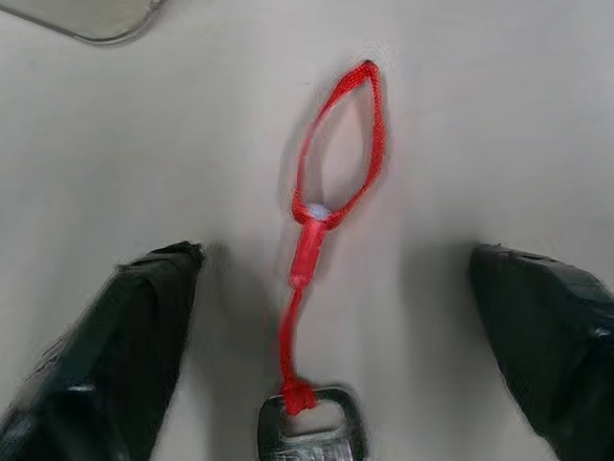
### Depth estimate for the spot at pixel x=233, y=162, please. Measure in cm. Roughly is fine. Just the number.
12

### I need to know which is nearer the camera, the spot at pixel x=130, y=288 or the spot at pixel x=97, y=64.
spot at pixel x=130, y=288

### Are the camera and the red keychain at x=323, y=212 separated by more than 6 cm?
yes

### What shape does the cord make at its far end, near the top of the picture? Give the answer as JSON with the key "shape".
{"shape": "narrow teardrop-like loop"}

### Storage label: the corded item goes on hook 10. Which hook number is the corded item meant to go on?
It should go on hook 10.

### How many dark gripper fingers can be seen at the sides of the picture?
Two fingers

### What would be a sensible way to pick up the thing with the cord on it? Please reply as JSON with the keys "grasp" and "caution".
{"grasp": "close gently around the middle of the cord and lift slowly", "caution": "the cord is flexible, so the attached end may swing"}

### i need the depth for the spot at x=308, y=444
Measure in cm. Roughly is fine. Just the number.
9

